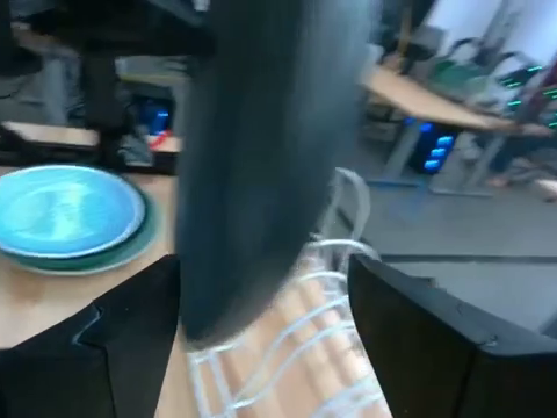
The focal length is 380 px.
what is distance of point column 556, row 221 to the camera
Give it in meters. A rough figure will do.
3.6 metres
Which is farther out, point column 427, row 192 or point column 124, row 91?
point column 427, row 192
Point column 386, row 155 is how far from the camera? Give it in meters. A rough figure will do.
3.7 metres
Between point column 519, row 139 and point column 486, row 58, how far is it? Give it in meters. A rough figure will do.
1.0 metres
how far is point column 529, row 85 from point column 124, row 91 in real life
Give it in meters. A rough figure will do.
3.6 metres
